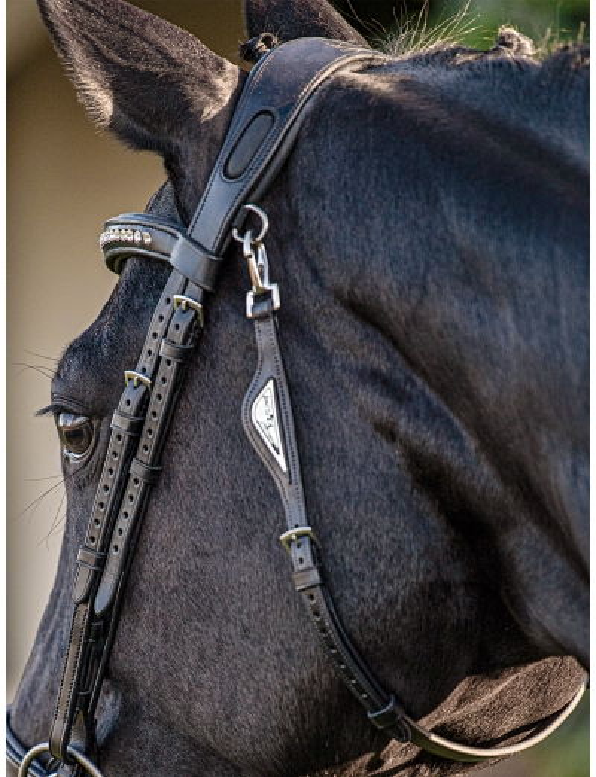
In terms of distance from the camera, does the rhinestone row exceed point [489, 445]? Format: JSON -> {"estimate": true}
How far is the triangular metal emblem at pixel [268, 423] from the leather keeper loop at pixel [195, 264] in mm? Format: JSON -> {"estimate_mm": 108}
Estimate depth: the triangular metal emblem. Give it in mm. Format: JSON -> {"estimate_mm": 846}
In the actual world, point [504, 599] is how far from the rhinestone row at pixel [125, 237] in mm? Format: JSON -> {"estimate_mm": 330}
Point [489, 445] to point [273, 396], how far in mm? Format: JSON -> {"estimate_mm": 133}
